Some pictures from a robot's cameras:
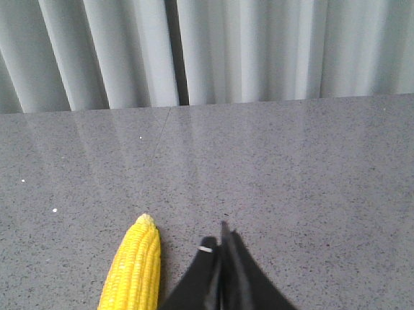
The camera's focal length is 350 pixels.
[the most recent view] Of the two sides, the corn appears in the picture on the left.
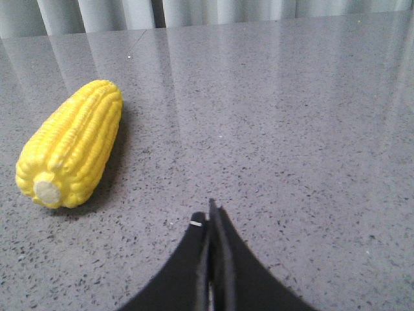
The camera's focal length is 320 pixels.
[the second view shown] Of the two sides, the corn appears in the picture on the left.
